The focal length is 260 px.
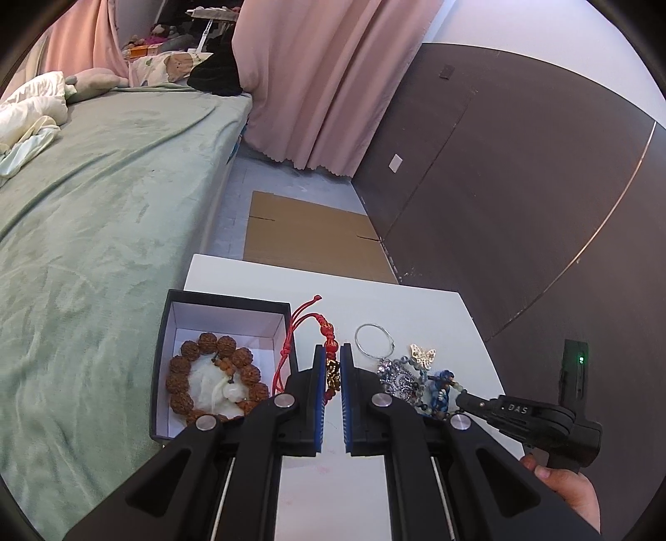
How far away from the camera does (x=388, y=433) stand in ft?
0.220

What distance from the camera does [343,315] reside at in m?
0.308

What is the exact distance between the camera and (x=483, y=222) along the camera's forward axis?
74.3cm

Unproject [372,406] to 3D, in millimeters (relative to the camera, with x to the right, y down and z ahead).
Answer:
(13, 40, 77)

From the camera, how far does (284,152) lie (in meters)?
1.417

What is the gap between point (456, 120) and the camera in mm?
837

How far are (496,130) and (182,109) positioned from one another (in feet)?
3.719

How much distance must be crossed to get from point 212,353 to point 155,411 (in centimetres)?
8.7

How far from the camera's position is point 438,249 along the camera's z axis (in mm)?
940

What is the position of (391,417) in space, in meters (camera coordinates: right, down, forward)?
(0.018, 0.041, 0.070)

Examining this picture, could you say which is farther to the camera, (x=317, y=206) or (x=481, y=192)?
(x=317, y=206)

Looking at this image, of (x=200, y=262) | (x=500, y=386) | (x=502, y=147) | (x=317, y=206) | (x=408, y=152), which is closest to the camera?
(x=200, y=262)

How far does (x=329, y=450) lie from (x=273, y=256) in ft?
2.814

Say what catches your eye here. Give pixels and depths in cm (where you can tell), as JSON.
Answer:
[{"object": "black box", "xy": [227, 306], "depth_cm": 19.7}, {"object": "red cord bracelet", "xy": [329, 354]}]

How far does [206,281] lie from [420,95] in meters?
1.428

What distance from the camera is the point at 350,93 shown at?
3.802 feet

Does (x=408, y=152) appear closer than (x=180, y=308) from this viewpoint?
No

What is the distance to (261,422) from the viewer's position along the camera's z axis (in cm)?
6.7
